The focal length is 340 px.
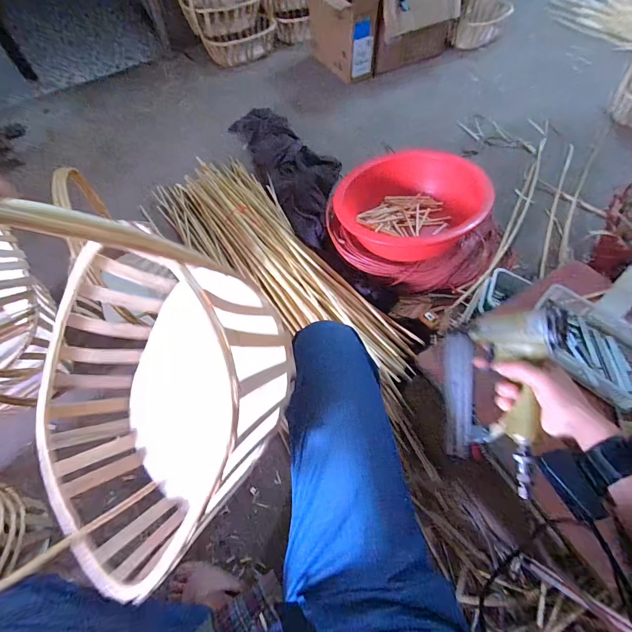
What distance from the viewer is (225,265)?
3.652 ft

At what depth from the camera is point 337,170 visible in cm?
133.7

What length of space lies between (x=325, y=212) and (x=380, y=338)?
440mm

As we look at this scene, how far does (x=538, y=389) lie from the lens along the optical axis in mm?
413

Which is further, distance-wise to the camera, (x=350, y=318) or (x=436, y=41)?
(x=436, y=41)

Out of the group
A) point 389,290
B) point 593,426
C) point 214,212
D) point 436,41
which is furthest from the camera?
point 436,41

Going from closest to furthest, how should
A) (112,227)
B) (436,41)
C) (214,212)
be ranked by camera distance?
(112,227) → (214,212) → (436,41)

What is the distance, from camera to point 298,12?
1942mm

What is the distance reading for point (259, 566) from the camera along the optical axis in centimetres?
73.5

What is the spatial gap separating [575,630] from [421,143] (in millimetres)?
1740

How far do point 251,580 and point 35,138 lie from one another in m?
1.852

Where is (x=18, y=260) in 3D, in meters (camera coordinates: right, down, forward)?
(-0.614, -0.114, 0.703)

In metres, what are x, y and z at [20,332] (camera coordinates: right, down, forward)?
(-0.660, 0.037, 0.761)

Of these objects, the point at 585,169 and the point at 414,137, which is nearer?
the point at 585,169

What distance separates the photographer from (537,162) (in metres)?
1.375

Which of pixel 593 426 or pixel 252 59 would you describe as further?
pixel 252 59

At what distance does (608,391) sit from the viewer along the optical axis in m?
0.649

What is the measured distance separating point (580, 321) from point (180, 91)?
2067 millimetres

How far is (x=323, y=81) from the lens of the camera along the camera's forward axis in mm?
1768

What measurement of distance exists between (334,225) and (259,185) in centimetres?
42.1

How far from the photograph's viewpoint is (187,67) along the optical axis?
1.870 metres

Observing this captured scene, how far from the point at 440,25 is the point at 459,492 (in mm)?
2194

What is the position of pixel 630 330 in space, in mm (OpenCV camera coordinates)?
(664, 30, 720)
